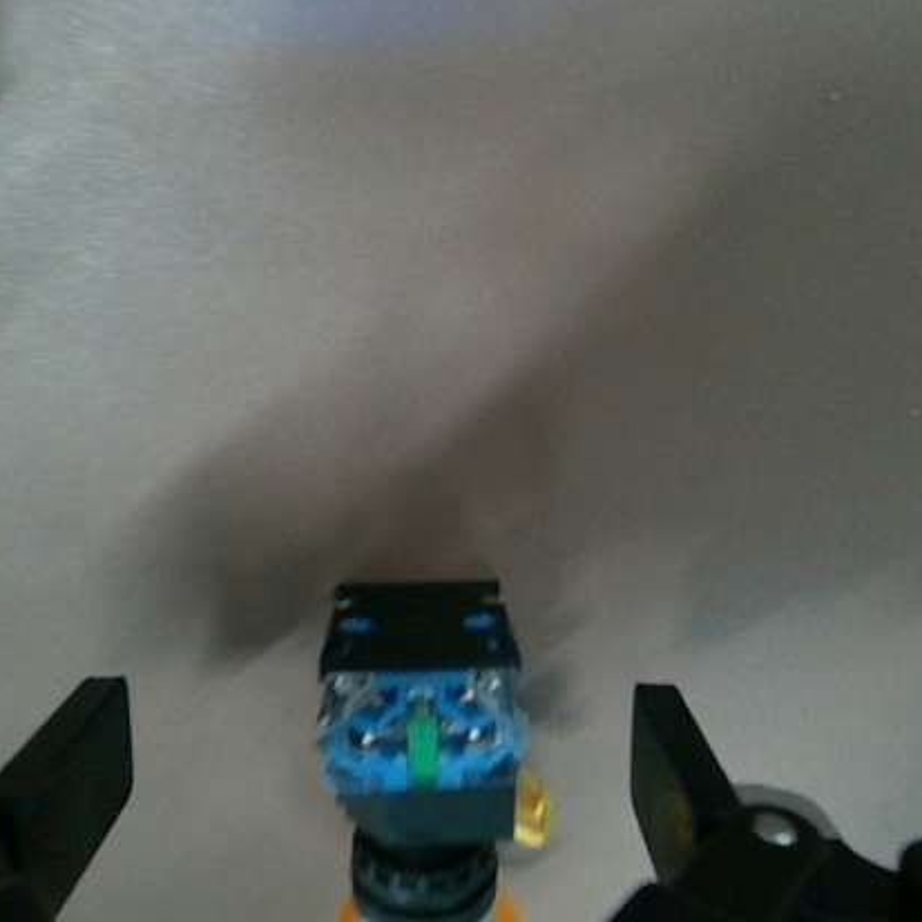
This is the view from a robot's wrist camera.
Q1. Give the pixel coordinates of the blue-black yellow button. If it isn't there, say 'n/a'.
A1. [420, 711]

